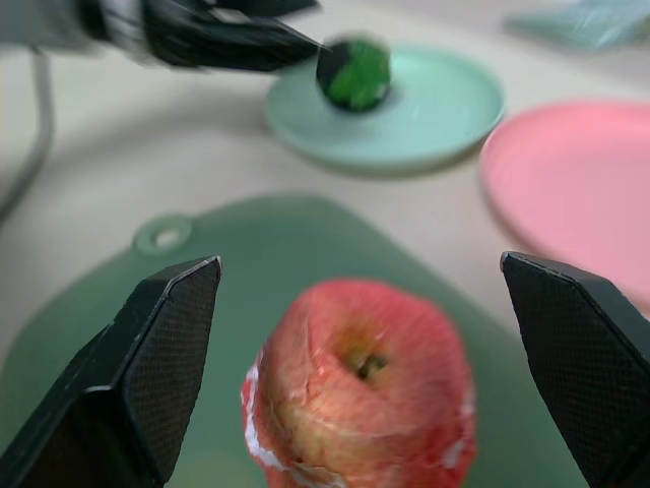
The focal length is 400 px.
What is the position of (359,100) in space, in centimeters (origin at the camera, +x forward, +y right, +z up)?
(33.1, 3.3, 11.8)

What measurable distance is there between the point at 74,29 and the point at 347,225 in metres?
0.211

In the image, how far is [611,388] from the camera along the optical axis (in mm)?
63

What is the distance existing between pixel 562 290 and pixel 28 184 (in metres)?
0.358

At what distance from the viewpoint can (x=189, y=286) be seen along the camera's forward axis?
8.0 cm

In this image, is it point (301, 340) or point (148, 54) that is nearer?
point (301, 340)

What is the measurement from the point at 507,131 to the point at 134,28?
259 mm

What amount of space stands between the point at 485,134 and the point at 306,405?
25.9 centimetres

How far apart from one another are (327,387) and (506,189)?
206 millimetres

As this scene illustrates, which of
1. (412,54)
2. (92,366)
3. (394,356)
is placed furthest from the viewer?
(412,54)

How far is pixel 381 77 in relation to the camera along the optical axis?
1.095 ft

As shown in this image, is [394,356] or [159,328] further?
[394,356]

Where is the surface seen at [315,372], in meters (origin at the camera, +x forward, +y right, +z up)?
(0.112, -0.001, -0.036)

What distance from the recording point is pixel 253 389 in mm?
130

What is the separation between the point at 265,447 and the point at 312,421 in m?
0.020

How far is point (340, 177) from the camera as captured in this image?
28.8 centimetres

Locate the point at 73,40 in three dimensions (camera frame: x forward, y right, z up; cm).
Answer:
(25.6, -15.8, 13.1)

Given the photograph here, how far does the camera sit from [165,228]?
259 millimetres

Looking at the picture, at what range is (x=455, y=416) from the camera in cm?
11.3

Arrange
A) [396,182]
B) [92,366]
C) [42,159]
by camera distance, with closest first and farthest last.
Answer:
[92,366]
[396,182]
[42,159]

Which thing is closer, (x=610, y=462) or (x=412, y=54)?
(x=610, y=462)

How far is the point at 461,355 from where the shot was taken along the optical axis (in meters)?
0.127

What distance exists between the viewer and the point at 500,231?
23.7cm
